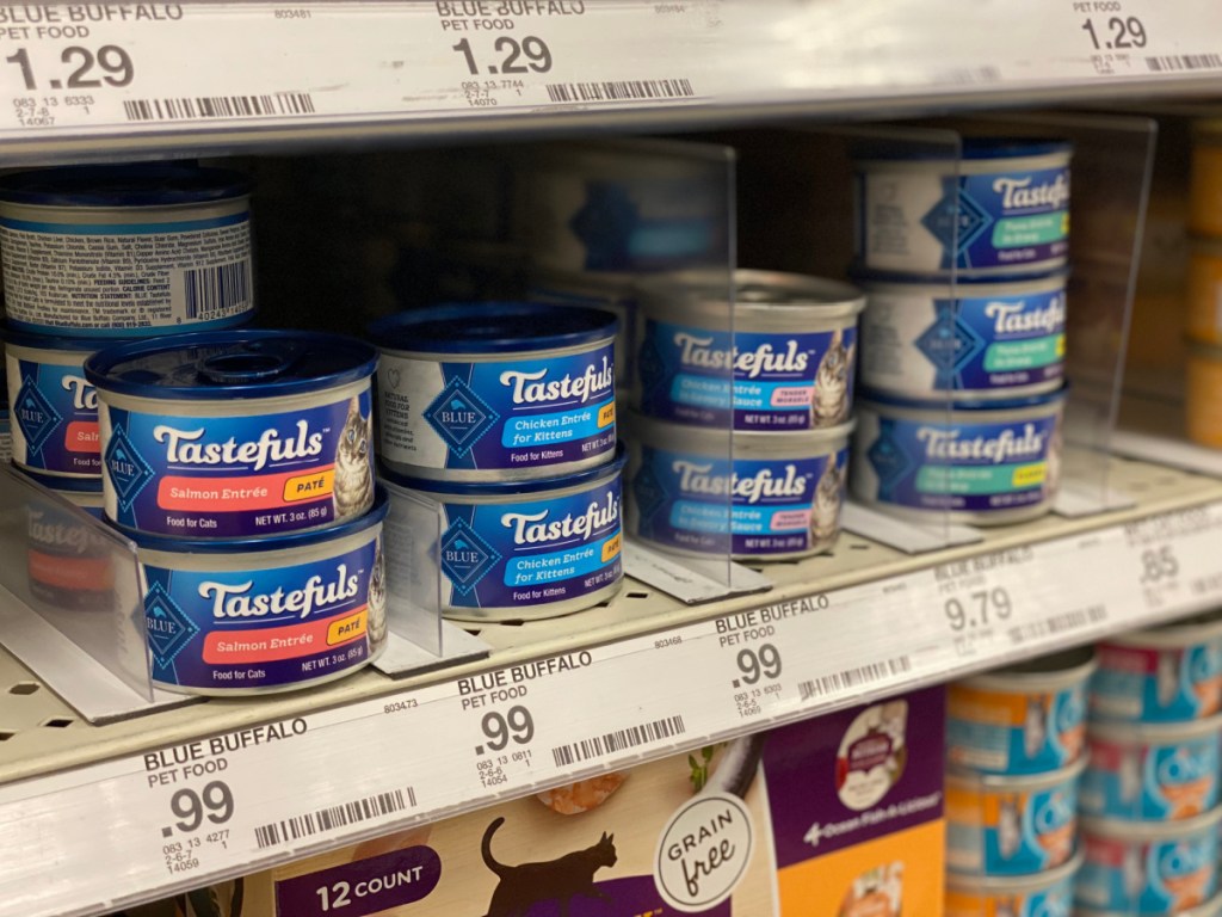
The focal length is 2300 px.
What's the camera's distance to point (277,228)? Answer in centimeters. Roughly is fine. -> Point (277,228) sits about 73 centimeters away.
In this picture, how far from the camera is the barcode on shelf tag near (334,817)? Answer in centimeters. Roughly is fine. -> I'd say 53 centimeters.
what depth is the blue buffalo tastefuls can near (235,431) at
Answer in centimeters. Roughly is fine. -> About 52 centimeters from the camera.
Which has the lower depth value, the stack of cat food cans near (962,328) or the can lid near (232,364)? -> The can lid is closer.
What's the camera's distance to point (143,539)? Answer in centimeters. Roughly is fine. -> Its depth is about 53 centimeters.
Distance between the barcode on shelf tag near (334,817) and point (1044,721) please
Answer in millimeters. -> I'd say 258 millimeters.
